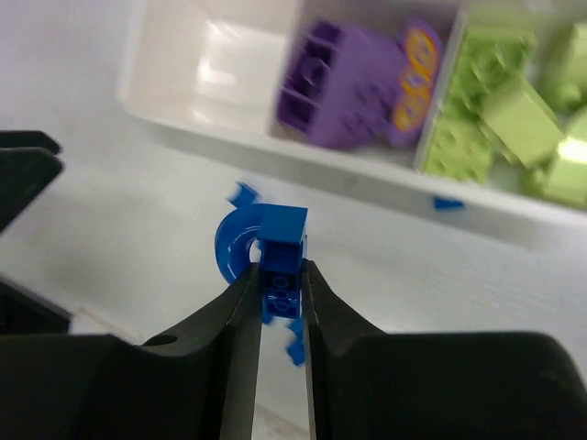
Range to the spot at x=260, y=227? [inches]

5.4 in.

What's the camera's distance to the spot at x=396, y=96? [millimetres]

186 mm.

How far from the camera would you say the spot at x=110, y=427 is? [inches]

1.6 in.

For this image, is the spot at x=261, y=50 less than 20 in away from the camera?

Yes.

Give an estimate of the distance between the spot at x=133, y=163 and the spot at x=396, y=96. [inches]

8.5 in.

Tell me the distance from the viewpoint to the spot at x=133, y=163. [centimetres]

29.5 cm.

